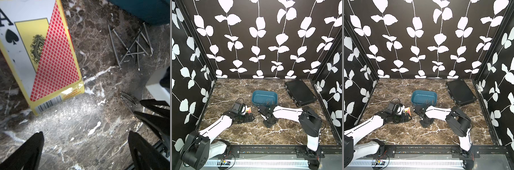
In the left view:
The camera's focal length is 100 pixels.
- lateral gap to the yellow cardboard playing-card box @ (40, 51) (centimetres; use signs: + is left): 5
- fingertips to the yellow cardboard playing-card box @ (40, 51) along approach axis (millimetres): 36
